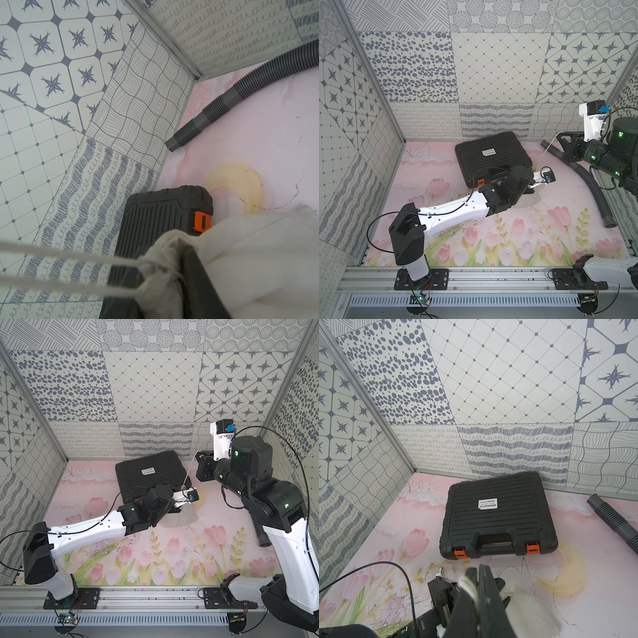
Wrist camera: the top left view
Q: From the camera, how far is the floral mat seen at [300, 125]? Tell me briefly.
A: Around 33.5cm.
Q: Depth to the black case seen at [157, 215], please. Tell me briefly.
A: Around 42.8cm.
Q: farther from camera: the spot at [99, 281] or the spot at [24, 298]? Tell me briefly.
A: Probably the spot at [99, 281].
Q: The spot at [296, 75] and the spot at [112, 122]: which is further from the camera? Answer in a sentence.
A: The farther one is the spot at [112, 122].
